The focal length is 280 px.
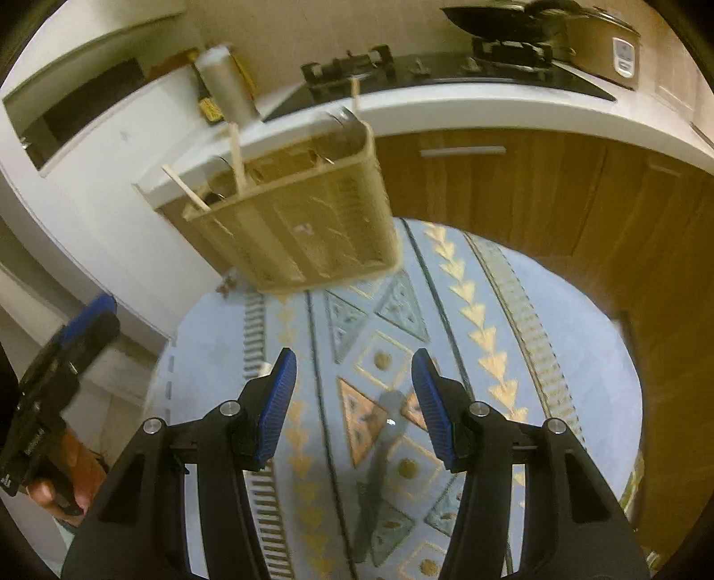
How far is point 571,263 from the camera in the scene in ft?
1.81

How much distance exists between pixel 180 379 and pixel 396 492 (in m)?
0.31

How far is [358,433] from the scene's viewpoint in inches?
8.66

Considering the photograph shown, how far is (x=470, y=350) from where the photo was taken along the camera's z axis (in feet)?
0.75

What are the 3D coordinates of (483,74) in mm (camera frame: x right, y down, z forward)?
(231, -388, 337)

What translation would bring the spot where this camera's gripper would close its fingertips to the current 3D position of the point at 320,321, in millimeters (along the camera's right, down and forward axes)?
(-39, -4, 165)

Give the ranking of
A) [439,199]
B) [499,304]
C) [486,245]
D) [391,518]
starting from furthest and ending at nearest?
[439,199] > [486,245] > [499,304] > [391,518]

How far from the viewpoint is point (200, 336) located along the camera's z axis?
34.0 cm

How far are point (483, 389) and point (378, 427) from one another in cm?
9.7

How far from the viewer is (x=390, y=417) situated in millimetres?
220

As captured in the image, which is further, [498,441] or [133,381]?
[133,381]

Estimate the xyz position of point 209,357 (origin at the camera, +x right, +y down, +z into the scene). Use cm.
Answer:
(-19.1, 8.7, 31.6)

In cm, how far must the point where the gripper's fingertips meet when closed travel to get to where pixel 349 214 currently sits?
14.1

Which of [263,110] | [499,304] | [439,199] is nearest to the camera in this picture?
[499,304]

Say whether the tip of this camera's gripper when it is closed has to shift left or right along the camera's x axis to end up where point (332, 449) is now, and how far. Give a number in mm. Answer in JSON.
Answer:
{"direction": "left", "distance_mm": 22}

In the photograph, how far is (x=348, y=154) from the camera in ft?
0.78

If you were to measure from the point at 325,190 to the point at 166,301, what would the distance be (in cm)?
61.0

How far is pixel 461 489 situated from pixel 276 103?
31.68 inches

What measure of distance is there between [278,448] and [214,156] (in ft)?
1.62

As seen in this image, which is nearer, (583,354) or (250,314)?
(583,354)

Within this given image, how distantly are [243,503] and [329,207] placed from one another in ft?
0.69

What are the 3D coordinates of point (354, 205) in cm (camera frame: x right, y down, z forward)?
(-0.1, -7.0, 21.9)

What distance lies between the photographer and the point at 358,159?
0.18 m

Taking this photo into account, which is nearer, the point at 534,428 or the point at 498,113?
the point at 534,428

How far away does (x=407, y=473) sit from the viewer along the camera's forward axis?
0.621 feet

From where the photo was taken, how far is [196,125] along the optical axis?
64.5cm

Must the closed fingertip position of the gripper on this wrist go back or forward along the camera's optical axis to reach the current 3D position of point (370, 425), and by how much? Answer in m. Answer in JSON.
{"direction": "forward", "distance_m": 0.092}
